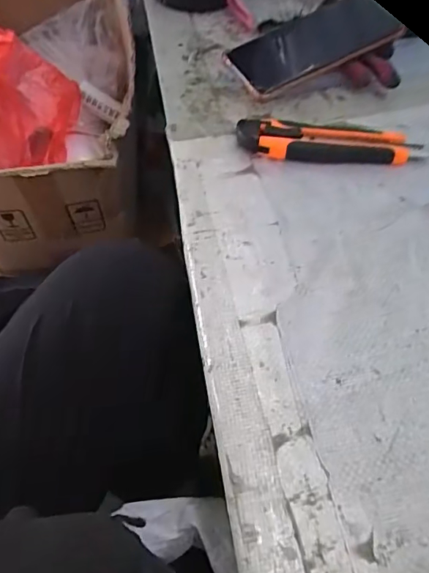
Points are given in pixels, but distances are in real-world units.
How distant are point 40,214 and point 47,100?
20.9cm

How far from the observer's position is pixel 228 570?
0.315m

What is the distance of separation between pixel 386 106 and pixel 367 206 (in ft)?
0.436

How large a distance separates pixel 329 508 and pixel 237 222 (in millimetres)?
200

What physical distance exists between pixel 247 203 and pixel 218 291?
0.271ft

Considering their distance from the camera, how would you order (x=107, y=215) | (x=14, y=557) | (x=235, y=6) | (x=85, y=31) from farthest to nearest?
(x=85, y=31)
(x=107, y=215)
(x=235, y=6)
(x=14, y=557)

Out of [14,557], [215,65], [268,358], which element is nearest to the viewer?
[14,557]

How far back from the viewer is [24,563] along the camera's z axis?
0.206 meters

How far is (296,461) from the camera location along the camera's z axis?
0.860ft

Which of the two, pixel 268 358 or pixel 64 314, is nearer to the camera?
pixel 268 358

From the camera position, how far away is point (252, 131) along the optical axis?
414 millimetres

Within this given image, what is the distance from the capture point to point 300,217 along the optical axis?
1.202ft

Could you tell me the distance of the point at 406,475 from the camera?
0.263m

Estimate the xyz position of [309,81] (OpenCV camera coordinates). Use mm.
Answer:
(88, -190, 447)

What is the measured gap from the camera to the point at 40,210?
1.964 feet

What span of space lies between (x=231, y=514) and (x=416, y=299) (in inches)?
7.17

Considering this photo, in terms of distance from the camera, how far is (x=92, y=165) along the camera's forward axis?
0.545 meters

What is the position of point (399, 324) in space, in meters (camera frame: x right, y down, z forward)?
(0.120, 0.024, 0.314)

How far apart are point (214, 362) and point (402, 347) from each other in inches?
4.63

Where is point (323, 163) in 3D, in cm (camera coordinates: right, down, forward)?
(9.1, -10.3, 40.4)

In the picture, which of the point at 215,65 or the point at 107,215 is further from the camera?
the point at 107,215

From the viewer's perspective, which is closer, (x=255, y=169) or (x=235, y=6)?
(x=255, y=169)

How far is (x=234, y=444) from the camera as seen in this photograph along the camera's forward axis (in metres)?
0.269
